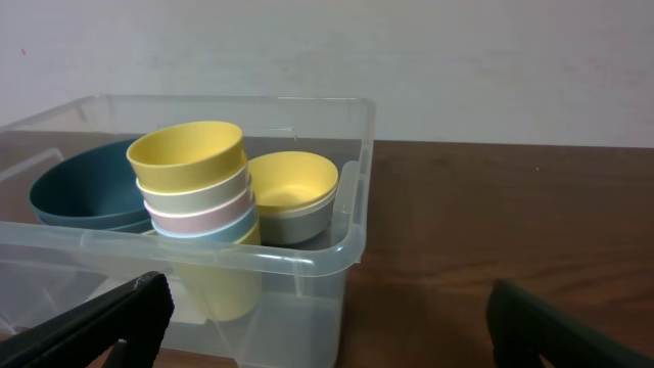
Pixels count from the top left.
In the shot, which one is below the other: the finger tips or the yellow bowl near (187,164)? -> the finger tips
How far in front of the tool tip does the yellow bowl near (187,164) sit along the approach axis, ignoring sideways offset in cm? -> 10.5
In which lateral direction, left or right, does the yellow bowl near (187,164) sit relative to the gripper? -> left
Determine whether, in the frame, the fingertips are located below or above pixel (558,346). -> above
